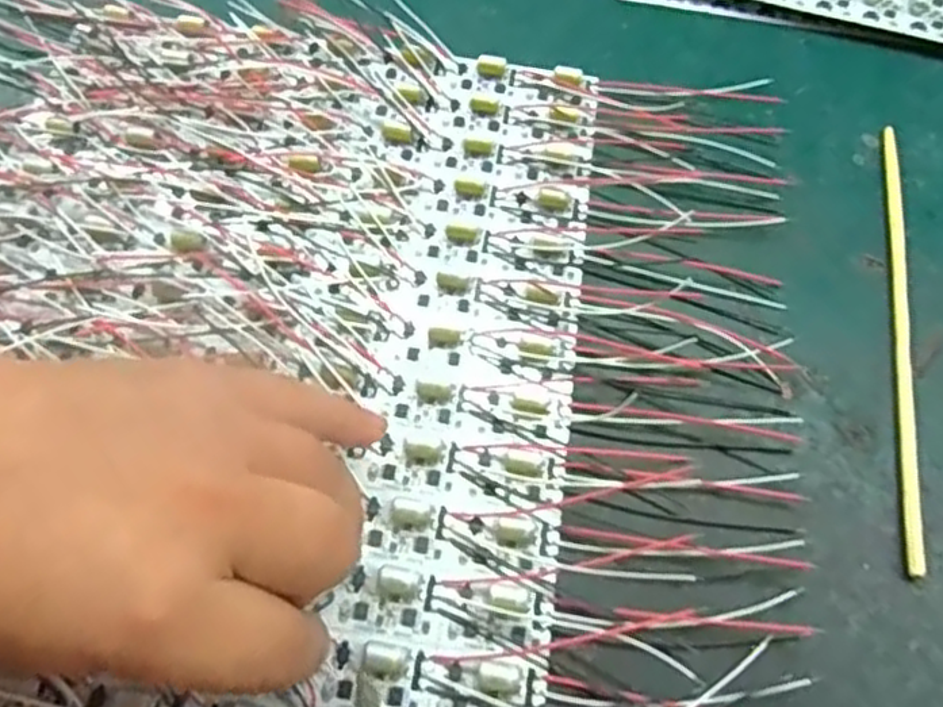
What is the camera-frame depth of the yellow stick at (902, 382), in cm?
33.0
